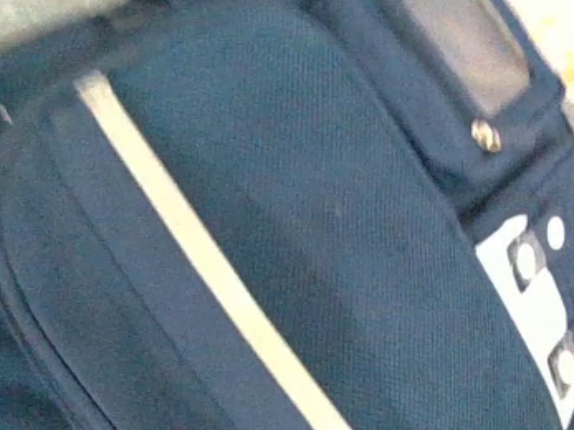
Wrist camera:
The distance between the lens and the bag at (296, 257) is 22.5 centimetres.
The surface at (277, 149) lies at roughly 23.6 centimetres from the camera.
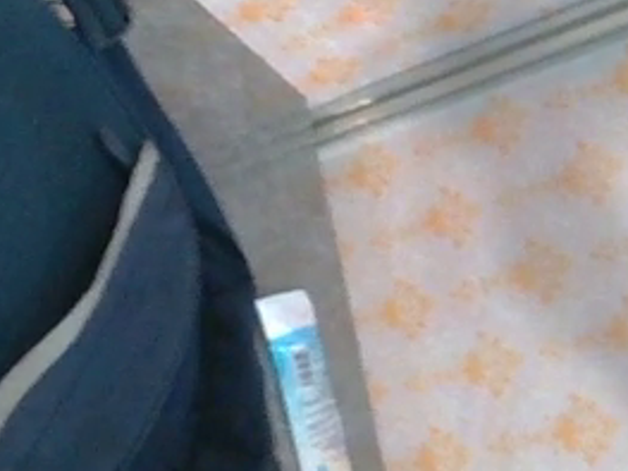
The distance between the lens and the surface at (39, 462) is 27.4 centimetres.
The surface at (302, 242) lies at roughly 78.6 centimetres from the camera.
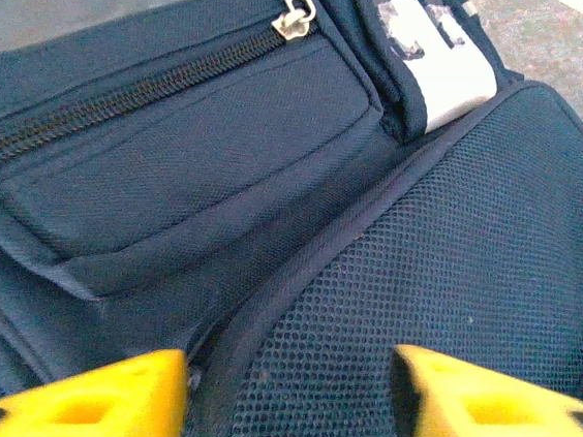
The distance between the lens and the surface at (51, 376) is 9.8 centimetres.
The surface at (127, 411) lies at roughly 6.5 centimetres from the camera.
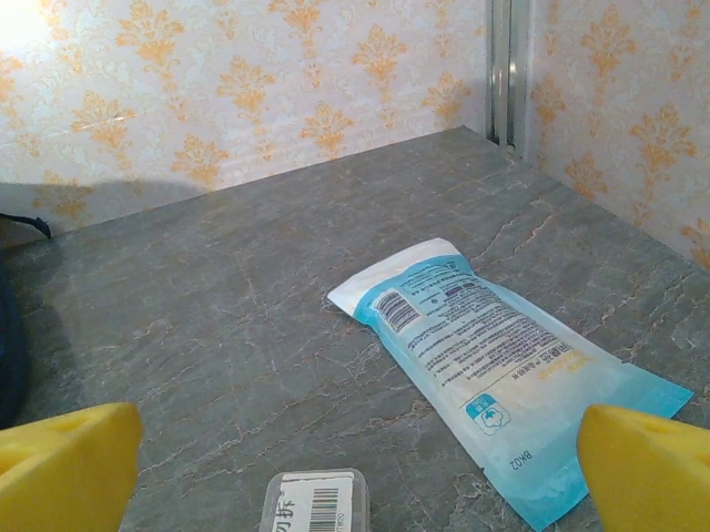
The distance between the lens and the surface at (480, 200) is 37.3 centimetres.
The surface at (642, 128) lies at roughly 35.2 centimetres from the camera.
